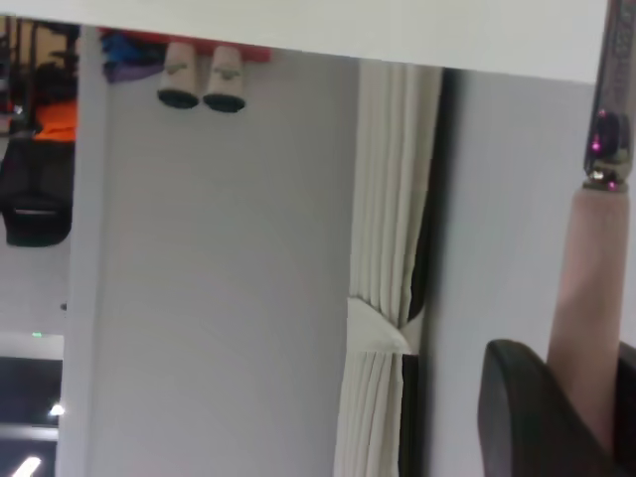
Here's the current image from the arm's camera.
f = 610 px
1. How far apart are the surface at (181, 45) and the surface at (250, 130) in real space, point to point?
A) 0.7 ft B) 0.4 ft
A) 0.7 ft
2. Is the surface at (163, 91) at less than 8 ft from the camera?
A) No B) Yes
B) Yes
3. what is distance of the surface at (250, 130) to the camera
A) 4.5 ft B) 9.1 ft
A) 4.5 ft
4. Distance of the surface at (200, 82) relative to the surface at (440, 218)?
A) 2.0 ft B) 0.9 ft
A) 2.0 ft
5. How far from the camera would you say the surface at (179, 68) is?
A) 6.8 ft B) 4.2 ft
B) 4.2 ft
